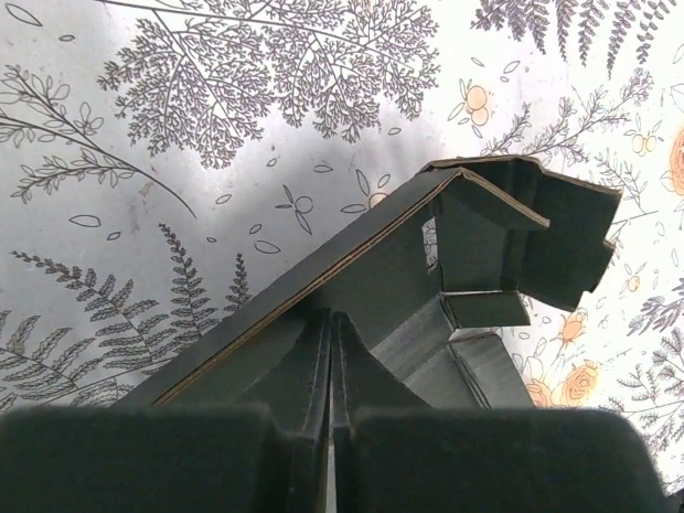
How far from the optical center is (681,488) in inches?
13.09

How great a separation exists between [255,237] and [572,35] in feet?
0.543

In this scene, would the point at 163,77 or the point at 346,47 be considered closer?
the point at 163,77

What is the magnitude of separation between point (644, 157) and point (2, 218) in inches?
11.08

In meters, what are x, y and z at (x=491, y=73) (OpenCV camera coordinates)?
(0.062, -0.076, 0.197)

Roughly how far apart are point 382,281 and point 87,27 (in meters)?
0.120

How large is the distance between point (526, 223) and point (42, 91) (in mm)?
152

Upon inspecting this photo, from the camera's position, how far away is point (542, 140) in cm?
21.5

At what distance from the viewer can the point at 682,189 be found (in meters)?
0.262

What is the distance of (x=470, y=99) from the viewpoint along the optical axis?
0.195m

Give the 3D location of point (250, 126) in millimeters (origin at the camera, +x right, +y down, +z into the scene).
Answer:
(-31, -44, 162)

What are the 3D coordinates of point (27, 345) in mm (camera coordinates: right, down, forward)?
(-100, 28, 149)

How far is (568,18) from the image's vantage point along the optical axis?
207 millimetres

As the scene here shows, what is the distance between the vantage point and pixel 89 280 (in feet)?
0.499

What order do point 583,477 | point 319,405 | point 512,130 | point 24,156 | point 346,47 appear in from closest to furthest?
point 583,477, point 319,405, point 24,156, point 346,47, point 512,130

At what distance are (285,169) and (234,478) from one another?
14.8 cm

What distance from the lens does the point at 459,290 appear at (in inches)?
7.40

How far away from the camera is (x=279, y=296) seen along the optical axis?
13.8 cm

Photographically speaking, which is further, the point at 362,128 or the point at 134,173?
the point at 362,128

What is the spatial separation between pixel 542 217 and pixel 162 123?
12.5 centimetres

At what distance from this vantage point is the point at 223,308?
0.563 feet

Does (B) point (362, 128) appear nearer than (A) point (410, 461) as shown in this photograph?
No

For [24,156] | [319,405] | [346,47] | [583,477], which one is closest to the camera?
[583,477]
